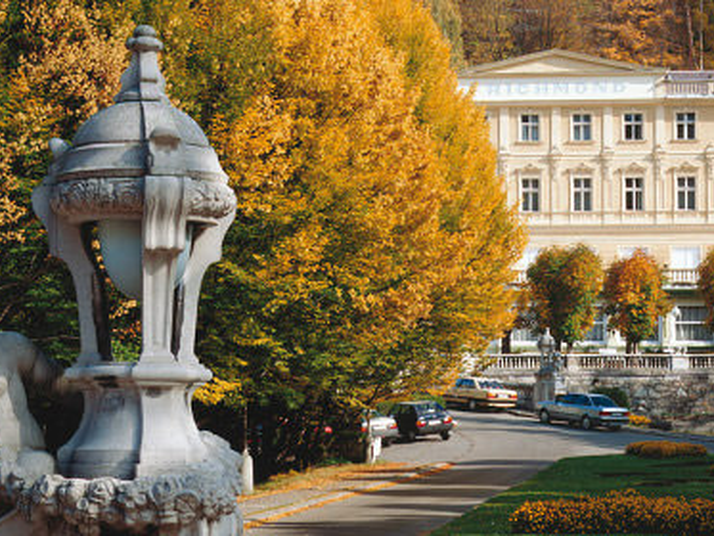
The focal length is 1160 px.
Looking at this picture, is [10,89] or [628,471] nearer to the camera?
[10,89]

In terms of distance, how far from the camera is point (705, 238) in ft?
240

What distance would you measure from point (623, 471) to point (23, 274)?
14.0 meters

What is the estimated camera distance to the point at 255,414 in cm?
2645

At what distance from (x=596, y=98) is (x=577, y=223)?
8.03 m

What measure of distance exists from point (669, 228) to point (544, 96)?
11.6 metres

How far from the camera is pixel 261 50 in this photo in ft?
63.4

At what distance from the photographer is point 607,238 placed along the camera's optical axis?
74.1 m

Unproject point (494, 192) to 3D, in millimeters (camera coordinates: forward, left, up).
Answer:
(34276, -4078, 2239)

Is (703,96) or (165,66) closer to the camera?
(165,66)

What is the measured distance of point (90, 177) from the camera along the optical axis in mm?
7353

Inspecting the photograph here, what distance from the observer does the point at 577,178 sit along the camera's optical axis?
7486 cm

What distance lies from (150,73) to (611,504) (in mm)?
10729

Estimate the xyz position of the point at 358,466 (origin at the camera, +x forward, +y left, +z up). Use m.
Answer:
(30.26, -0.05, -5.14)

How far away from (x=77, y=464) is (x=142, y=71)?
2.55 metres

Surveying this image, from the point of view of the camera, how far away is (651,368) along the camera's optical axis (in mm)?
58523

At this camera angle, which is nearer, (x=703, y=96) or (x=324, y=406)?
(x=324, y=406)

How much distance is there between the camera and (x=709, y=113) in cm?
7350

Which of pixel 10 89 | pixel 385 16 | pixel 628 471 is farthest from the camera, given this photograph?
pixel 385 16

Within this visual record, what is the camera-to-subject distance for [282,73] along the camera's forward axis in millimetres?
20644

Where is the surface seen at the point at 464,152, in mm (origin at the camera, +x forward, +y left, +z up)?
(33028, -3052, 3299)

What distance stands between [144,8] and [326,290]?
18.1ft

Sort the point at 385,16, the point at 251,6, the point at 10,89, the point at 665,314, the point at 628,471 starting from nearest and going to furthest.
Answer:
the point at 10,89 < the point at 251,6 < the point at 628,471 < the point at 385,16 < the point at 665,314
